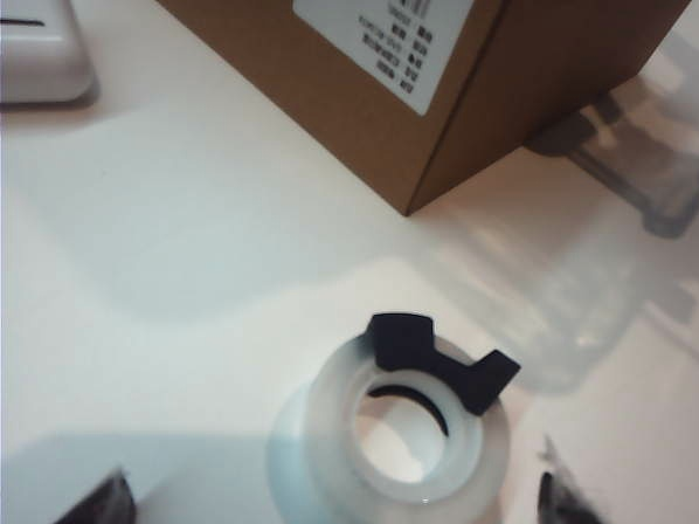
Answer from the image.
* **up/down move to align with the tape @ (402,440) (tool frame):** 21 mm down.
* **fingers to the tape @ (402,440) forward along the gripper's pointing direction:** 34 mm.
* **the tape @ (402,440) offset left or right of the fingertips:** 14 mm right.
